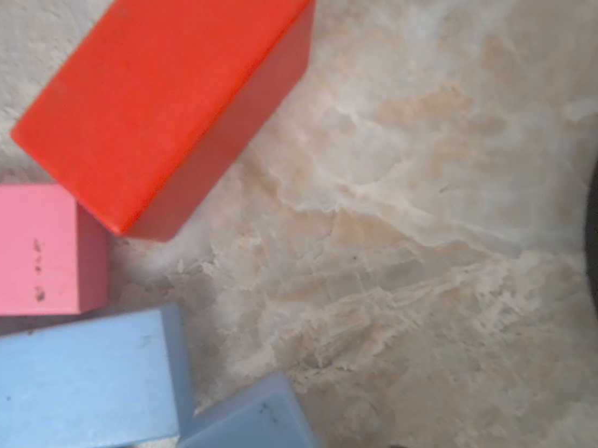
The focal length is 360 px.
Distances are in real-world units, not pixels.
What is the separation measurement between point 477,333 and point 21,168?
0.137 meters

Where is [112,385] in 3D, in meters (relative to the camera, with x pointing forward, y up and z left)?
(0.082, -0.036, 0.044)

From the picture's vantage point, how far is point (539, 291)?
0.104 m

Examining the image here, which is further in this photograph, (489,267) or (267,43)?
(489,267)

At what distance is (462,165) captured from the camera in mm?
107

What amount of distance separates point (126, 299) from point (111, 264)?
0.033 ft

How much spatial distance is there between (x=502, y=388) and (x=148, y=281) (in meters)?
0.105

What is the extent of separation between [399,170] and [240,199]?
0.046 meters

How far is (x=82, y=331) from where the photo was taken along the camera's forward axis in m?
0.083

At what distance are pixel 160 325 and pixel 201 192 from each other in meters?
0.033

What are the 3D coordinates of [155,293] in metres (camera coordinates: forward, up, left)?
(0.101, -0.019, 0.041)

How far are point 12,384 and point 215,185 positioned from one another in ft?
0.220

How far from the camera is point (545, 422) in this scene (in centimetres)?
10.1

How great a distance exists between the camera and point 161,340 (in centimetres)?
8.3

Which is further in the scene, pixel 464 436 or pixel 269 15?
pixel 464 436

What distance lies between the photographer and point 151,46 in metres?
0.075

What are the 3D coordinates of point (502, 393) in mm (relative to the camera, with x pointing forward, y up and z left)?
(101, -45, -58)

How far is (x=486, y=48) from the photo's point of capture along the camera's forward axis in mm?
111

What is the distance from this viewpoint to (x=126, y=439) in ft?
0.268

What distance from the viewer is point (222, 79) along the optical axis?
7.5 cm
